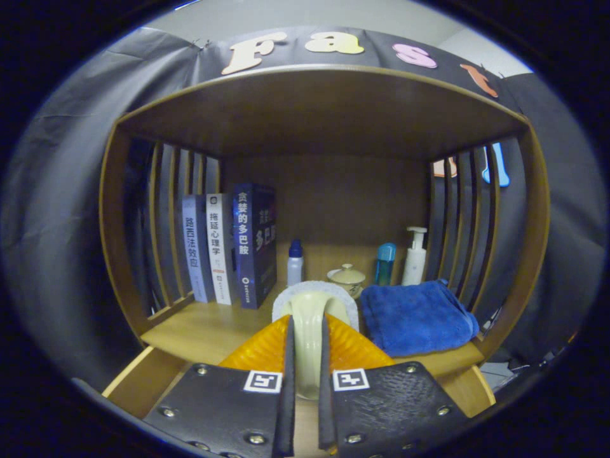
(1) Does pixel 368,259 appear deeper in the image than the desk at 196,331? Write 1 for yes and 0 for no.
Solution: 1
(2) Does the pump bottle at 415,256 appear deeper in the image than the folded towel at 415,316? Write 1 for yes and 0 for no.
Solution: 1
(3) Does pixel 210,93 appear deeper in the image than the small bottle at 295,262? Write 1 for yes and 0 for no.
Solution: 0
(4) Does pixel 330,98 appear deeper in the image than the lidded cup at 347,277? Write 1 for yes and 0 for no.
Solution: 0
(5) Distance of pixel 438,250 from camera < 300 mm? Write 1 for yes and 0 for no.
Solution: 0
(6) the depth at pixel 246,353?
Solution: 81 mm or so.
